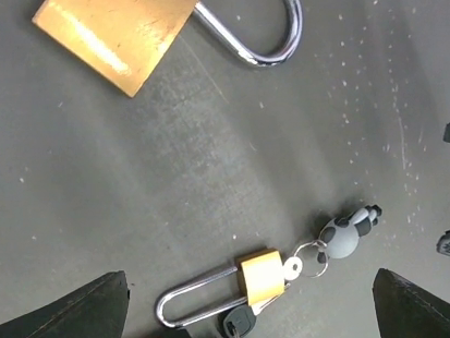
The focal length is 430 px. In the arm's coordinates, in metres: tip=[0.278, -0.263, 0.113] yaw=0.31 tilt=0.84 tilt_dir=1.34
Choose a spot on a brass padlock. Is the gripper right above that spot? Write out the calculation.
Brass padlock: pixel (260, 269)
Spot straight below the gripper: (161, 234)
Offset right in the image ≈ 0.058 m
Offset up in the image ≈ -0.026 m
Image right, in the arm's axes = (cos(yaw), sin(yaw)) = (cos(0.31), sin(0.31)) = (0.952, 0.305)
Image up, in the arm's axes = (-sin(yaw), cos(yaw)) = (-0.305, 0.952)
Move = offset right * image right + offset up * image up = 0.058 * (0.952, 0.305) + (-0.026) * (-0.305, 0.952) = (0.063, -0.007) m
Target = tip + move = (0.278, -0.263) + (0.063, -0.007) = (0.341, -0.270) m
Length of the move = sqrt(0.063^2 + (-0.007)^2) = 0.063 m
Lined up (within 0.02 m)? 0.063 >= 0.02, so no
